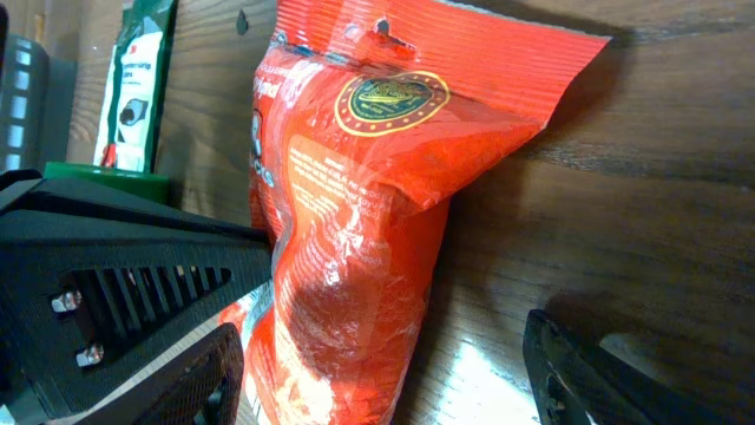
If the true camera distance of the green pack at x=137, y=74 were mistakenly recorded as the distance of the red snack packet at x=407, y=87, would the recorded value for the red snack packet at x=407, y=87 be too low or too high?
Answer:
too high
For an arm entering from the right edge of the camera's view, which of the green pack at x=137, y=74 or the red snack packet at x=407, y=87 is first in line?
Answer:
the red snack packet
Suppose the red snack packet at x=407, y=87 gets towed away from the green pack at x=137, y=74. Which side of the red snack packet at x=407, y=87 is at the front, left or right?
Answer:
right
